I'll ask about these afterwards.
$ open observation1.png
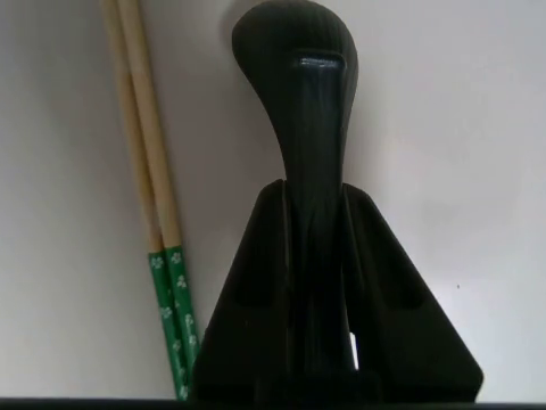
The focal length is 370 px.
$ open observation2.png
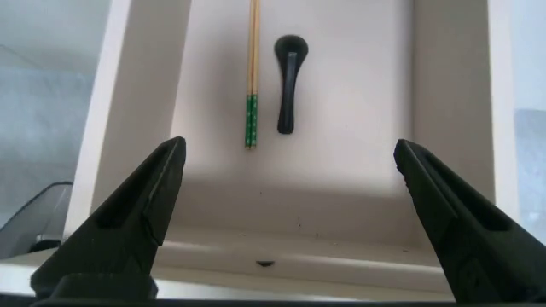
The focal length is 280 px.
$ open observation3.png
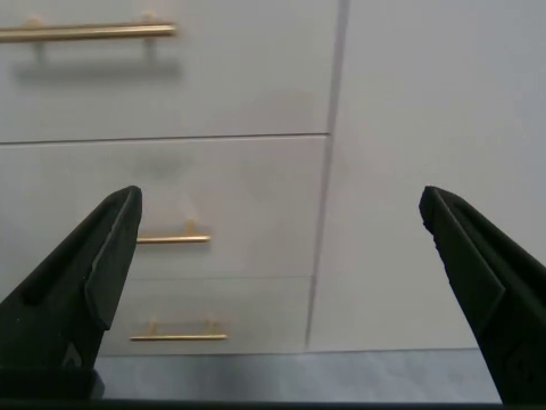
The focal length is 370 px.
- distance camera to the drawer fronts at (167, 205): 43 centimeters.
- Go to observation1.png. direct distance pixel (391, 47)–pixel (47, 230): 17 centimeters.
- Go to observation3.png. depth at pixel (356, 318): 63 centimeters.
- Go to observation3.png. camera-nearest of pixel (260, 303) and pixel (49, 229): Pixel (49, 229).
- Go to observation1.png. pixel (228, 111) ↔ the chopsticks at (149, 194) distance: 5 centimeters.
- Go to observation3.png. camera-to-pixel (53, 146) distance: 37 centimeters.
